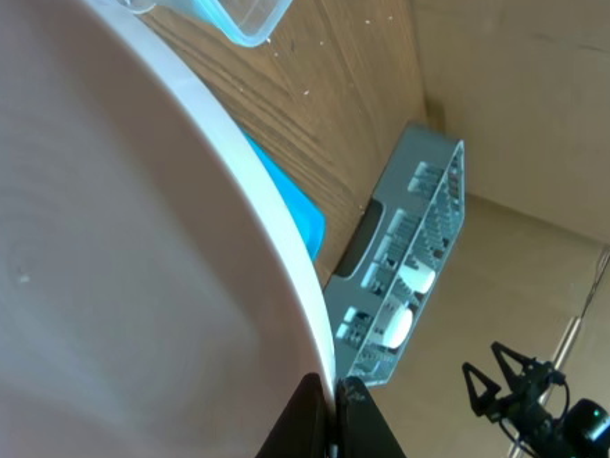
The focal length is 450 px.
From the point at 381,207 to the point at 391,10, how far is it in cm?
32.6

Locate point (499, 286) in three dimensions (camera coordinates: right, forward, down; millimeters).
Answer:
(511, 1146, 151)

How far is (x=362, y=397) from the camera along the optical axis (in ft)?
0.258

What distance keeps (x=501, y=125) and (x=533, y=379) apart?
43.6 centimetres

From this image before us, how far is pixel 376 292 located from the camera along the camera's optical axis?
29.84 inches

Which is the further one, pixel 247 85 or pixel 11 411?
pixel 247 85

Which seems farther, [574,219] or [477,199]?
[477,199]

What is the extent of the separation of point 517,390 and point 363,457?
71.0cm

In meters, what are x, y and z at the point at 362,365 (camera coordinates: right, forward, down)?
(0.121, 0.932, 0.286)

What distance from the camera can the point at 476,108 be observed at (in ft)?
2.573

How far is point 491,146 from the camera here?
2.880 ft

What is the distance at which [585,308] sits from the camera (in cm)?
106.1

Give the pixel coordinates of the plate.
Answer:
(56,233)

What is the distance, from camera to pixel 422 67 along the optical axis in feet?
2.470

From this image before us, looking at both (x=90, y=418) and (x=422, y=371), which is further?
(x=422, y=371)

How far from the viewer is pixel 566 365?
105.3 cm

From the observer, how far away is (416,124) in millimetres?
814

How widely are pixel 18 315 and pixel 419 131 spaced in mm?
754
